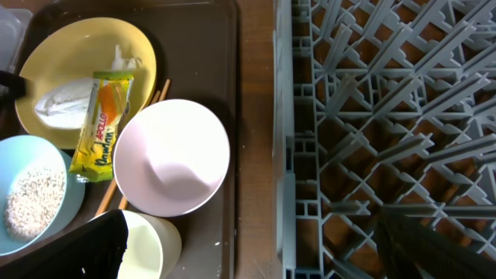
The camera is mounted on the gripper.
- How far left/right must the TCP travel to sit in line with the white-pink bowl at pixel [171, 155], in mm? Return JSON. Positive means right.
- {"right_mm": -86}
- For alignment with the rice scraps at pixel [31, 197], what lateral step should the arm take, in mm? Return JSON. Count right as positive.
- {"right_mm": -244}
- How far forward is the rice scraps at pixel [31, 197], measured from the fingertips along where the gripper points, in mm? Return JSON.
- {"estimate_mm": 155}
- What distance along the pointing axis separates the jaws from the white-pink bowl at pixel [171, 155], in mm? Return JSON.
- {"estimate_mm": 182}
